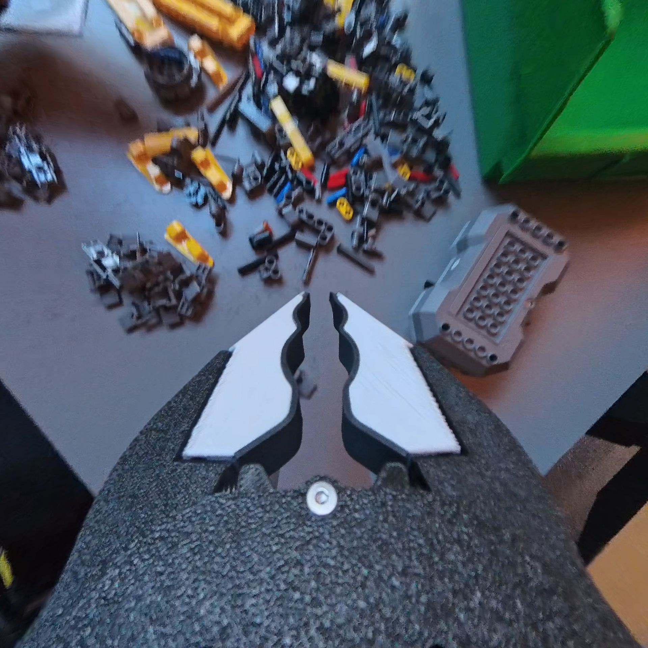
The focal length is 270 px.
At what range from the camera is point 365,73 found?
206mm

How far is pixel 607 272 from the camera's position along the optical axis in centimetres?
20.4

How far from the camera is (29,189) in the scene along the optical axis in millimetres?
196

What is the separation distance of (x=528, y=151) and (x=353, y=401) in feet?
0.57

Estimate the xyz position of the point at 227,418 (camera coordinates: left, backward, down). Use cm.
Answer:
(2.5, -7.1, 2.5)

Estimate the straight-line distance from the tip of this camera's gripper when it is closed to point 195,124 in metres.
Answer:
0.17

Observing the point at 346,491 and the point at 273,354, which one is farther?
the point at 273,354

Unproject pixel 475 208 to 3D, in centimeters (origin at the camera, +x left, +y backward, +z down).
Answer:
(-11.4, -20.5, -8.8)

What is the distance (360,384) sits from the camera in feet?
0.27

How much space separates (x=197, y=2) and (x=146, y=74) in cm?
7.0

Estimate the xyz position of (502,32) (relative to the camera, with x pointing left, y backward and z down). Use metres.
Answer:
(-0.111, -0.170, -0.182)

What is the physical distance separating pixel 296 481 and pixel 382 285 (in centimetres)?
15.0

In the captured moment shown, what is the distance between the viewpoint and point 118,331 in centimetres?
19.2

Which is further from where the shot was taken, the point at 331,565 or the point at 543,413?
the point at 543,413

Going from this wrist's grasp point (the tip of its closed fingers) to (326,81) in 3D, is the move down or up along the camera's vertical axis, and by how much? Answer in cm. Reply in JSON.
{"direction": "up", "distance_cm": 14.7}

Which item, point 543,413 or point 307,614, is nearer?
point 307,614

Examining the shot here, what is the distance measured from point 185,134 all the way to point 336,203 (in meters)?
0.12

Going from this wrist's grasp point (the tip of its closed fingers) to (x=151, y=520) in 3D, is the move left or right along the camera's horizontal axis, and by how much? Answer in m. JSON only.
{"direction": "left", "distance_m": 0.032}

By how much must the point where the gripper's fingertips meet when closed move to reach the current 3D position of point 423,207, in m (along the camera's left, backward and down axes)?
(-0.074, -0.048, -0.072)

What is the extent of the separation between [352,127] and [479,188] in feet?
0.35

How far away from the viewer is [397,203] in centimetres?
20.2

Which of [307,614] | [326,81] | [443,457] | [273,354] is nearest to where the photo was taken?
[307,614]

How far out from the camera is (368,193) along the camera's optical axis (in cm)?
19.2

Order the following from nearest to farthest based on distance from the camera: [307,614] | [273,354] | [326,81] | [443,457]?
[307,614], [443,457], [273,354], [326,81]

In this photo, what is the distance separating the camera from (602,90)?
21.5cm

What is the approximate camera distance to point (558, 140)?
0.510 ft

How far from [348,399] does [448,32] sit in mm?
302
